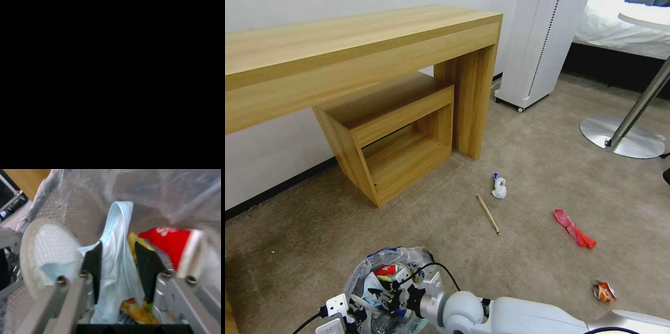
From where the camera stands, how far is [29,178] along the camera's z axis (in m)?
0.409
